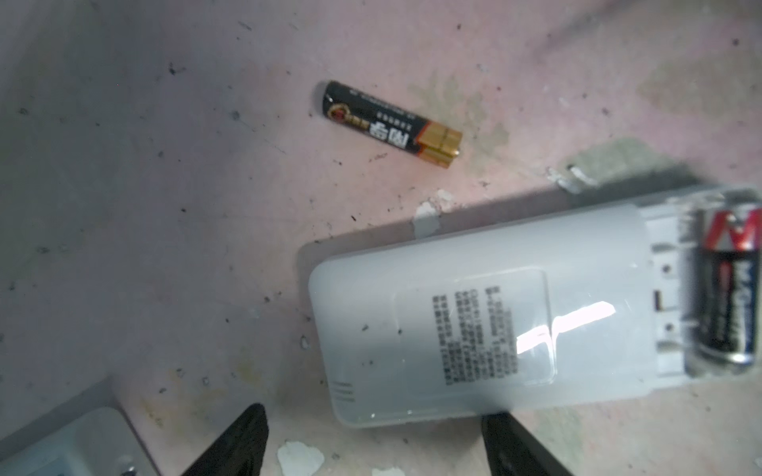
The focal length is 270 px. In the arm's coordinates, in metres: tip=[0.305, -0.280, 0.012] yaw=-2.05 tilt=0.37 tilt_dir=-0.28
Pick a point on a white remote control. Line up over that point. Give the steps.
White remote control: at (474, 329)
Going straight down, the gripper lands at: (368, 415)
Gap right in the picture: about 0.032 m
Gap up in the picture: about 0.032 m
Picture right, in the arm's axes = (cos(yaw), sin(yaw)) = (cos(-2.05), sin(-2.05)) = (-0.461, -0.887)
Picture up, in the arm's axes = (-sin(yaw), cos(yaw)) = (0.887, -0.461)
Move = gap right * picture right + gap up * picture up = 0.032 * (-0.461, -0.887) + 0.032 * (0.887, -0.461) = (0.014, -0.043) m
Goal = tip + move = (0.305, -0.280) + (0.014, -0.043) = (0.319, -0.323) m
Length of the move = sqrt(0.014^2 + (-0.043)^2) = 0.045 m
Lined up already (within 0.02 m)? 0.045 >= 0.02, so no
